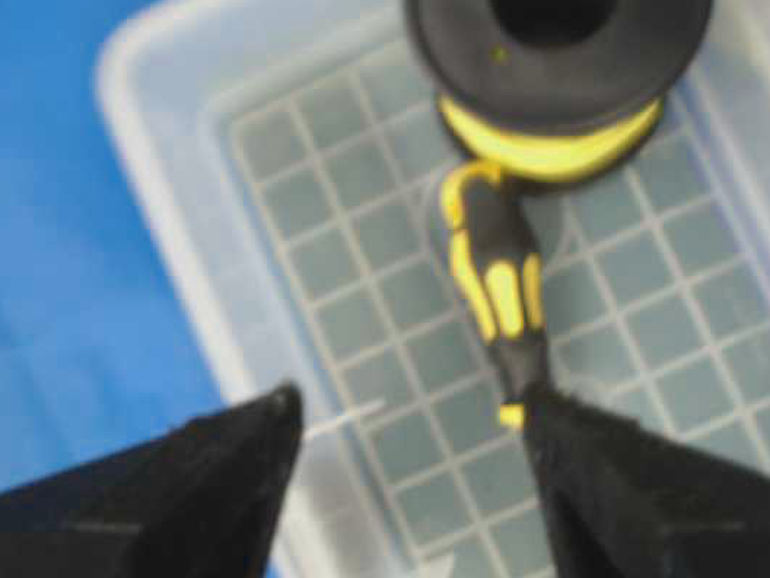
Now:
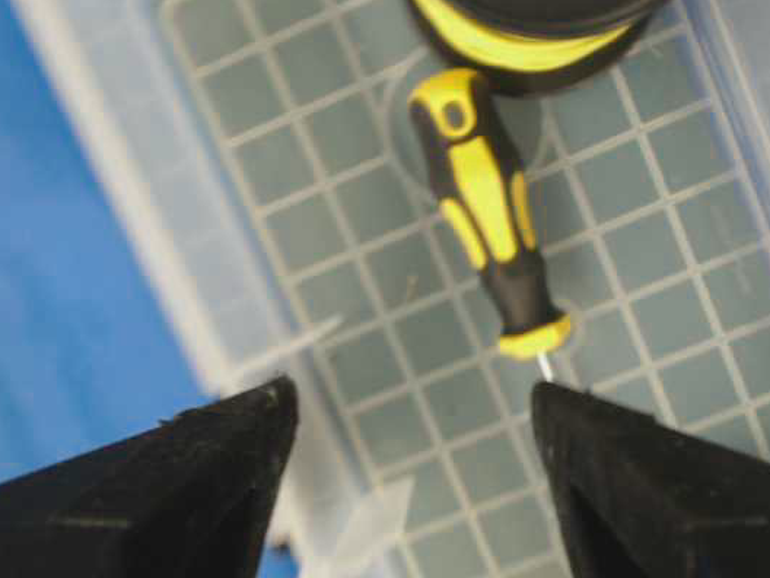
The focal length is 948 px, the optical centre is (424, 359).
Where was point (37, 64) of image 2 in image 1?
[116, 183]
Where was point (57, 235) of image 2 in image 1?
[130, 332]
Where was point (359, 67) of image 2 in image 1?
[400, 176]
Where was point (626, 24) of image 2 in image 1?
[623, 120]
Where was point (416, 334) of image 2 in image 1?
[453, 416]
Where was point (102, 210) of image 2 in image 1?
[170, 309]
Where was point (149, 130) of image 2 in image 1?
[212, 232]
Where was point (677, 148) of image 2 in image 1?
[689, 236]
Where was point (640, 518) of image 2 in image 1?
on the gripper
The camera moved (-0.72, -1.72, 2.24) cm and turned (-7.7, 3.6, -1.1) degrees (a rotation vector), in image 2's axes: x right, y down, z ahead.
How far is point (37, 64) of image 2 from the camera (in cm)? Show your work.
Same point in image 1: (116, 183)
Lens distortion: small
Without the rotation = (116, 183) rotated by (7.7, -3.6, 1.1) degrees = (41, 34)
Shift in y = 34 - 64 = -30 px
Pixels from centre = 34 - 359 = -325 px
Depth = (focal length × move down - pixels from centre × move ahead) / shift = (948 × (-1.72) - (-325) × 2.24) / (-30) = (-1630.56 - (-728)) / (-30) = -902.56 / (-30) = 30.1 cm
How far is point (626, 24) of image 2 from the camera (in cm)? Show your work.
Same point in image 1: (623, 120)
Lens distortion: small
Without the rotation = (623, 120) rotated by (7.7, -3.6, 1.1) degrees = (575, -14)
Shift in x = 575 - 626 = -51 px
Pixels from centre = 575 - 424 = 151 px
Depth = (focal length × move right - pixels from centre × move ahead) / shift = (948 × (-0.72) - 151 × 2.24) / (-51) = (-682.56 - 338.24) / (-51) = -1020.8 / (-51) = 20.0 cm
